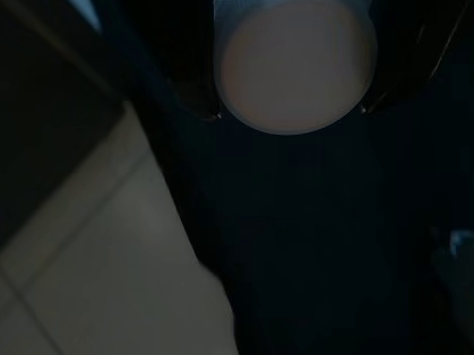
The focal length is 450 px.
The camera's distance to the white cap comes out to 83 mm.
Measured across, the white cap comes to 31 mm.
